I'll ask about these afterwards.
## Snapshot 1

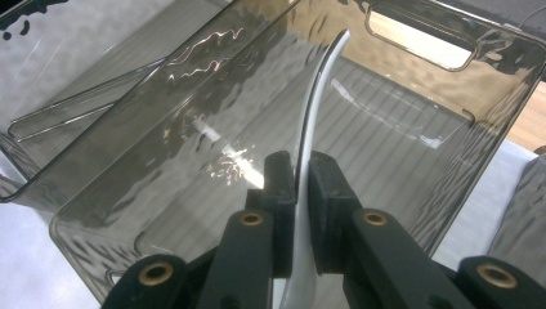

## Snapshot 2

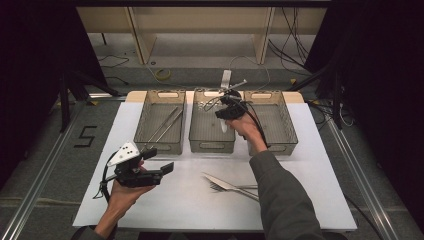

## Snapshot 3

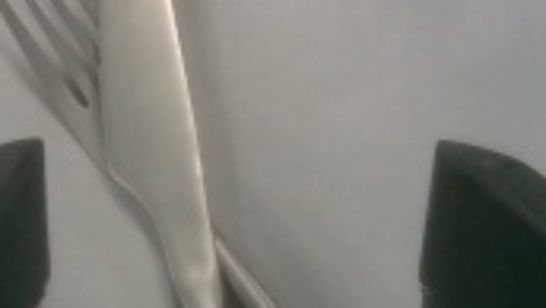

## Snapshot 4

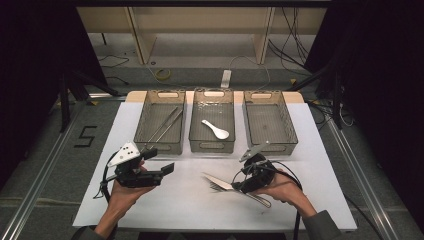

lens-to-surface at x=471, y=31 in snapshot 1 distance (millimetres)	186
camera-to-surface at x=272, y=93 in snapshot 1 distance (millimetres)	248
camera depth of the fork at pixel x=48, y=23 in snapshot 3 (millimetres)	173
